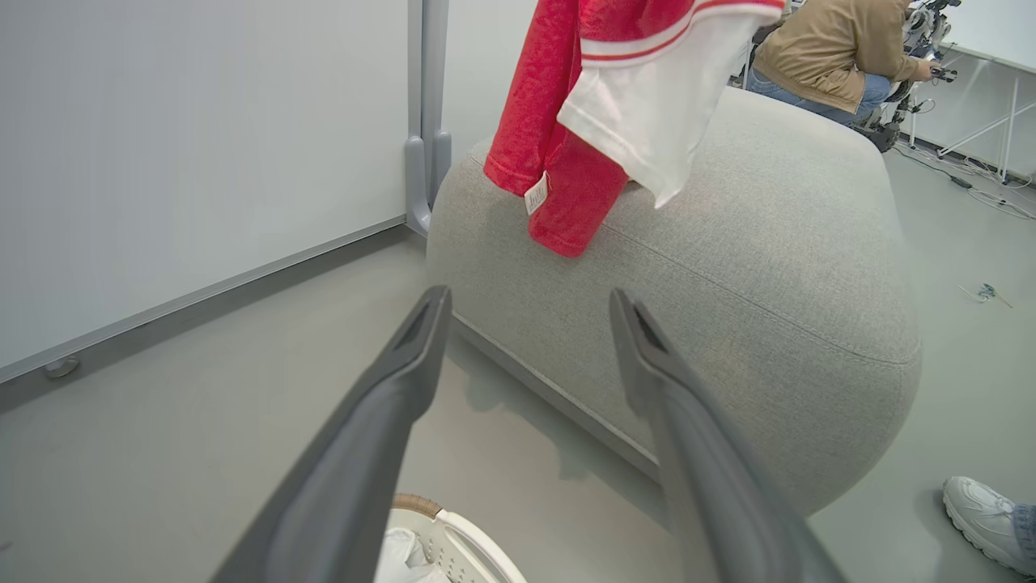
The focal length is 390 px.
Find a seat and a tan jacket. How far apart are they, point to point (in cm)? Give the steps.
Seat: at (729, 268), depth ≈ 35.8 cm
Tan jacket: at (825, 40), depth ≈ 178.9 cm
Gap across the image ≈ 168.8 cm
Depth gap = 178.9 - 35.8 = 143.1 cm
Total distance = √(gap across the image² + depth gap²) = √(168.8² + 143.1²) = 221.3 cm
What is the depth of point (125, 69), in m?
0.380
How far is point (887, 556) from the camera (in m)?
0.495
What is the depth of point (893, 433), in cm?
32.3
